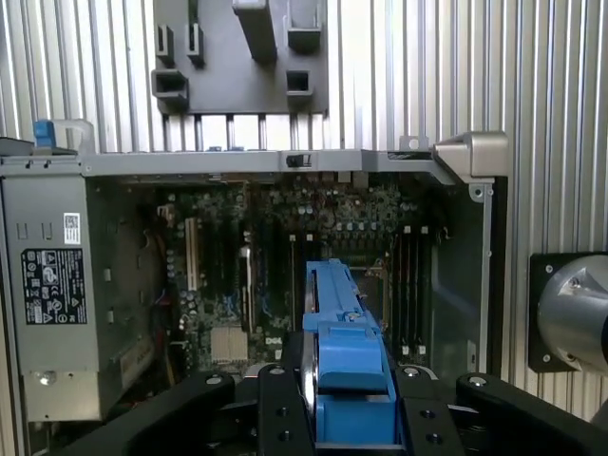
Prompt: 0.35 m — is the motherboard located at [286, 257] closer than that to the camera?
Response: no

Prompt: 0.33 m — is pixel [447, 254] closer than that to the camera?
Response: no

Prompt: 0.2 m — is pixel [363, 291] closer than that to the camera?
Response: no

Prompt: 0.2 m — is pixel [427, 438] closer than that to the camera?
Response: yes

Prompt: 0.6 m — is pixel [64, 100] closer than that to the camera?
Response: yes

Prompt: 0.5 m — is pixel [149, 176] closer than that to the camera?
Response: yes

